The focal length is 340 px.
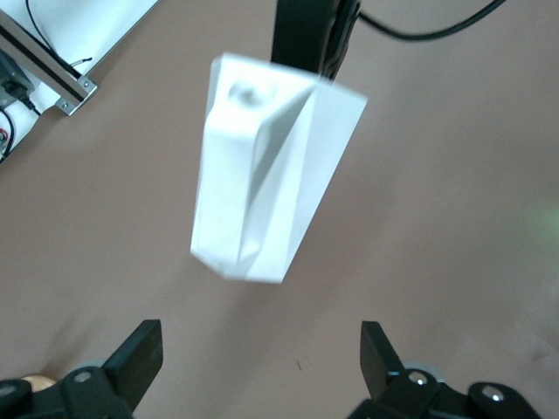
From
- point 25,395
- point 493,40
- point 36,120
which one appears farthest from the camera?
point 493,40

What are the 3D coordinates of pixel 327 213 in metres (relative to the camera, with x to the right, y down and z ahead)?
(0.086, 0.000, 0.651)

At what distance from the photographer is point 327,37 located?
9.31 inches

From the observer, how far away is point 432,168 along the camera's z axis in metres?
0.672

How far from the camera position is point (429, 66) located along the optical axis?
69.8 centimetres

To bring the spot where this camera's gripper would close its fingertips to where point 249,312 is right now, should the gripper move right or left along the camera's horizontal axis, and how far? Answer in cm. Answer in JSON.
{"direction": "left", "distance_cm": 5.0}

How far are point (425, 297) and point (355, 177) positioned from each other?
26.4 cm

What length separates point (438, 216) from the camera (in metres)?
0.661

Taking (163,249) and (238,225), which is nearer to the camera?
(238,225)

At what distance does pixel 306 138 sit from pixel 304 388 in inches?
21.47

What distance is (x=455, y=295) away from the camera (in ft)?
2.110

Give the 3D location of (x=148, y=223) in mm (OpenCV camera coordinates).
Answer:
(-251, 20, 636)

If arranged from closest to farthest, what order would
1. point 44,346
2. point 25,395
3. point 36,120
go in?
1. point 25,395
2. point 44,346
3. point 36,120

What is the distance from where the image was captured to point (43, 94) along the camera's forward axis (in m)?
0.656

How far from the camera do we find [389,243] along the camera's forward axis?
64.9cm

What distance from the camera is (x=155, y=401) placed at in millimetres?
597

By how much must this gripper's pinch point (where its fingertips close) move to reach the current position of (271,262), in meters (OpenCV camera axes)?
(0.003, -0.030, 0.060)

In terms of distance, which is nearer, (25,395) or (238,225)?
(25,395)

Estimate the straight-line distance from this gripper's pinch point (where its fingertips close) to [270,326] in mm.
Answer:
481

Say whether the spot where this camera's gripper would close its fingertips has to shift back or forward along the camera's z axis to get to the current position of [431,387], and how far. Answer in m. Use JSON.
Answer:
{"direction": "back", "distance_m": 0.064}

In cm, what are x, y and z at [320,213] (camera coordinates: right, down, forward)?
(7.2, 0.0, 65.0)

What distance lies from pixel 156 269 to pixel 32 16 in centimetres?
56.2

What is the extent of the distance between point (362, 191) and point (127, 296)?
0.482m

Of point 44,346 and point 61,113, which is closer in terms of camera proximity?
point 44,346

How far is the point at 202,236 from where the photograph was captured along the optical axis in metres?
0.211

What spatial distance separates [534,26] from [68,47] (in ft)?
3.177

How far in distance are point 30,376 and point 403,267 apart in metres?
0.702
